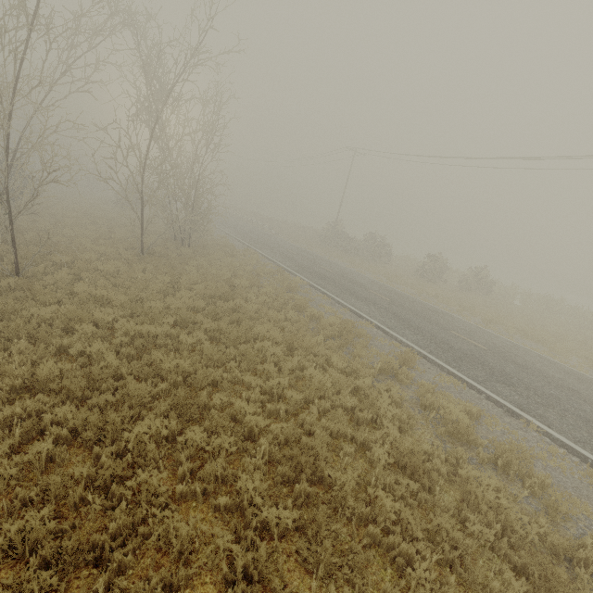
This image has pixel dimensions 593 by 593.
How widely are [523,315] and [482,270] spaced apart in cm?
639

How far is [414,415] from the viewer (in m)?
7.67

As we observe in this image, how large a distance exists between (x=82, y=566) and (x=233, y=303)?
876 cm

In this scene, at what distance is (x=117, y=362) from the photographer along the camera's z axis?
6.83 meters

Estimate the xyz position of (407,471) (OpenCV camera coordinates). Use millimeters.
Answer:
(2162, 3410, 5789)

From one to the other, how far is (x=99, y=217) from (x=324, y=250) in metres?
21.1

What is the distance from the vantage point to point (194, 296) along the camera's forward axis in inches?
472

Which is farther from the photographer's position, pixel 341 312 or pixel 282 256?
pixel 282 256

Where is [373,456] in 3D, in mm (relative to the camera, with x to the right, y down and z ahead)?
(1608, 3323, 6164)

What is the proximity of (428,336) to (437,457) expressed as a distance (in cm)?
736

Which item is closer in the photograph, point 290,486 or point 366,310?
point 290,486

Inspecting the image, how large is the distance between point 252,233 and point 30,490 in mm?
31579

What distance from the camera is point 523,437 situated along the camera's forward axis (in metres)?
7.66

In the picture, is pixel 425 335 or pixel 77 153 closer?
pixel 425 335

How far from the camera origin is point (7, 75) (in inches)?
1296

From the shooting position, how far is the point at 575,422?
8.69 metres

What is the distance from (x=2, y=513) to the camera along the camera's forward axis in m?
3.81

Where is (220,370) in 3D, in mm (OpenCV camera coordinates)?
(-1988, 1916, 7711)

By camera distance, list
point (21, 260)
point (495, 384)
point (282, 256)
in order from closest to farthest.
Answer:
1. point (495, 384)
2. point (21, 260)
3. point (282, 256)

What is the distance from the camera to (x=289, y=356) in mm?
8820

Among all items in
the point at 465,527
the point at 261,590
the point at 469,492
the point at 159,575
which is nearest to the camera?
the point at 159,575

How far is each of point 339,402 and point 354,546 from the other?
3.40 meters

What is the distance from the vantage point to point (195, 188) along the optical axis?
20422 millimetres
